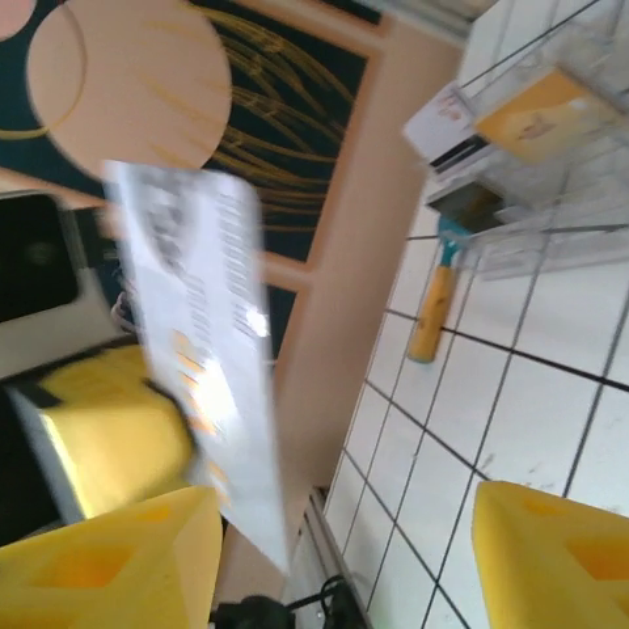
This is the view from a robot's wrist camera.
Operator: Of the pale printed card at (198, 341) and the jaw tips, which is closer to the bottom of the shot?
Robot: The jaw tips are closer to the bottom edge than the pale printed card at (198, 341).
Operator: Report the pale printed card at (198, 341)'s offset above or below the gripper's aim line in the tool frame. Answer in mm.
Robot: Move 20 mm up.
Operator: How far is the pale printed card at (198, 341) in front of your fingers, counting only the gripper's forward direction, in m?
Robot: About 0.026 m.
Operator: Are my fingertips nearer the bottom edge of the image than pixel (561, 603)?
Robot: No.
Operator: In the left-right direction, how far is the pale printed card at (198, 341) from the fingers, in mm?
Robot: I'd say 31 mm left.
